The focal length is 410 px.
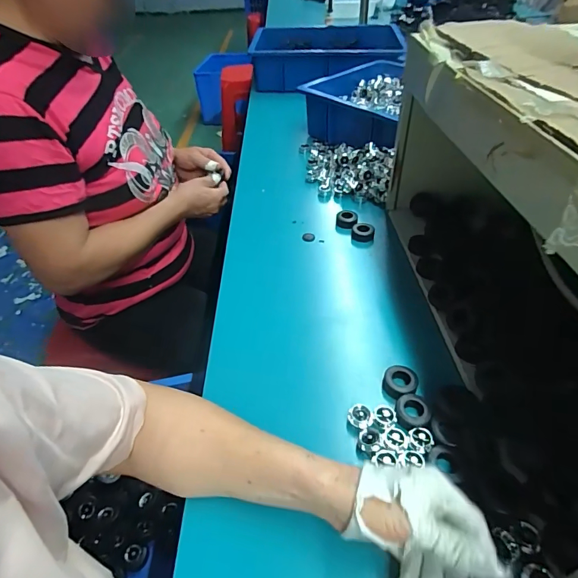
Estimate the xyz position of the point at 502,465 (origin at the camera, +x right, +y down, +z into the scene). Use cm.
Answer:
(19.8, 16.5, 38.1)

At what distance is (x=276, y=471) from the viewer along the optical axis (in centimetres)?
33.9

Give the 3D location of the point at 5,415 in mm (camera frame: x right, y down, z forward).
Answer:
(-171, 77, 247)

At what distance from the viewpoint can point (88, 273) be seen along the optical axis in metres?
0.622

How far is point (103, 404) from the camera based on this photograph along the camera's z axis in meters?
0.347

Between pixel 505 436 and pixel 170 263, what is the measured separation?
25.23 inches

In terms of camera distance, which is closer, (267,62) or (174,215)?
(174,215)

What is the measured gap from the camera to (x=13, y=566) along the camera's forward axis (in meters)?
0.232

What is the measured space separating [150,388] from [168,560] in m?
0.349

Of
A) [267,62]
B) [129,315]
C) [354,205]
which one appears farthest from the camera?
[267,62]

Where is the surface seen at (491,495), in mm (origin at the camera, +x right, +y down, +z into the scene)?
(176, 179, 357)

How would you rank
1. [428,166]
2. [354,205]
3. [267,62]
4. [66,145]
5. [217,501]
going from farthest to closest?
[267,62] > [354,205] > [428,166] > [66,145] > [217,501]

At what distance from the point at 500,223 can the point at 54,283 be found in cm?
68.1

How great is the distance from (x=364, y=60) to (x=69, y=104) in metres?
0.795

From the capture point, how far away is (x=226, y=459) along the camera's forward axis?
1.159 feet

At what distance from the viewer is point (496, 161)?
1.197ft

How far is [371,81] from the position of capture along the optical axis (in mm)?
1013

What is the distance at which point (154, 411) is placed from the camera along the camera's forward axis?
1.247 ft

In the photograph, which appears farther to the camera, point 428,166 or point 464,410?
point 428,166

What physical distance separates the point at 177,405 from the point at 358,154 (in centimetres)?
61.3

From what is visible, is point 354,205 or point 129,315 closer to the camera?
point 354,205

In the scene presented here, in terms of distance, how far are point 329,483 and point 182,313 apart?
0.629 m

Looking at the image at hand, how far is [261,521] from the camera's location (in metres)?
0.395
